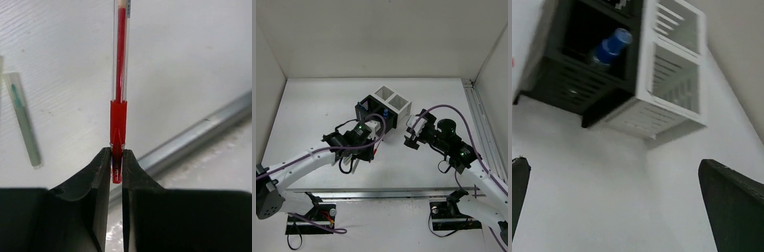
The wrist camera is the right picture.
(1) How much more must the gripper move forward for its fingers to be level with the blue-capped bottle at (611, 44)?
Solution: 17.8cm
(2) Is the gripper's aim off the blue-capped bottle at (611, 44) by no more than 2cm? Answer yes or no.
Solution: no
